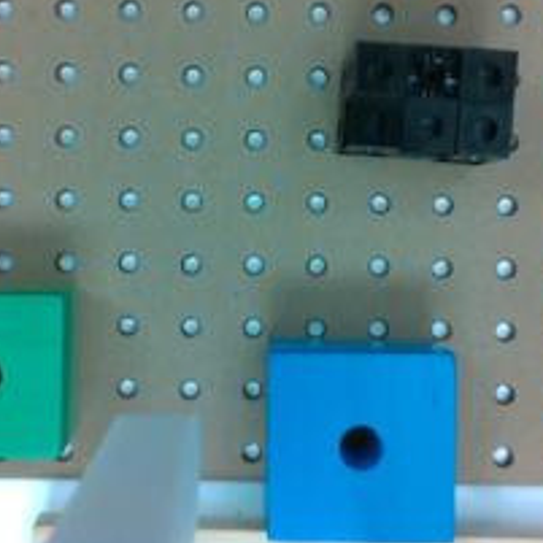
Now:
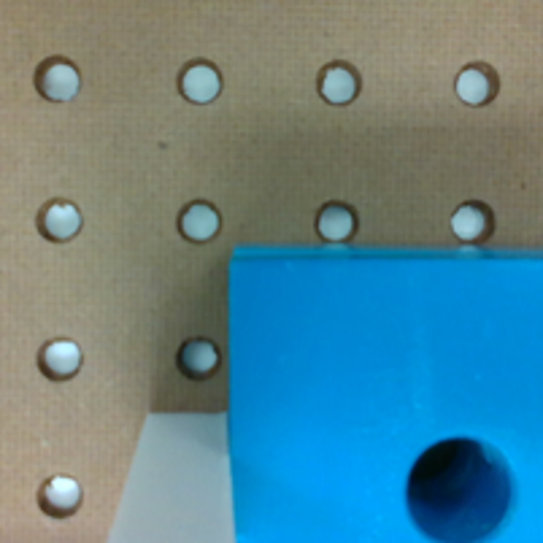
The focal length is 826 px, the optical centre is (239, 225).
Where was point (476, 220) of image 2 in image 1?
[381, 327]
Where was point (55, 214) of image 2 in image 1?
[188, 324]
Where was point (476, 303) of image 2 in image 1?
[367, 371]
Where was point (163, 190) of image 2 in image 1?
[237, 314]
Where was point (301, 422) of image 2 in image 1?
[295, 418]
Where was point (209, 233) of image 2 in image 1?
[257, 332]
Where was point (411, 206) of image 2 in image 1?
[350, 321]
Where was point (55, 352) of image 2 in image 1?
[187, 386]
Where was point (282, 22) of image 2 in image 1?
[291, 239]
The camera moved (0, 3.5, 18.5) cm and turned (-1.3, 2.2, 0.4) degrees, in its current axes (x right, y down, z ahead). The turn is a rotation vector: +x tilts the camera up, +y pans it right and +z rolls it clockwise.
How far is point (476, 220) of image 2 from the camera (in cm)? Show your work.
Match in image 1: (381, 327)
Lens distortion: small
Corrected for the turn = (381, 327) rotated by (1.3, -2.2, -0.4) degrees = (349, 307)
Disparity in x = 349 − 476 = -127 px
Pixels from centre = 349 − 239 = 110 px
Depth = (focal length × move right − pixels from centre × move ahead) / disparity = (826 × 0 − 110 × 18.5) / (-127) = (0 − 2035) / (-127) = -2035 / (-127) = 16.0 cm
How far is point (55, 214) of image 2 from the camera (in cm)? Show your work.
Match in image 1: (188, 324)
Lens distortion: small
Corrected for the turn = (188, 324) rotated by (1.3, -2.2, -0.4) degrees = (157, 306)
Disparity in x = 157 − 55 = 102 px
Pixels from centre = 157 − 239 = -82 px
Depth = (focal length × move right − pixels from centre × move ahead) / disparity = (826 × 0 − (-82) × 18.5) / 102 = (0 − (-1517)) / 102 = 1517 / 102 = 14.9 cm
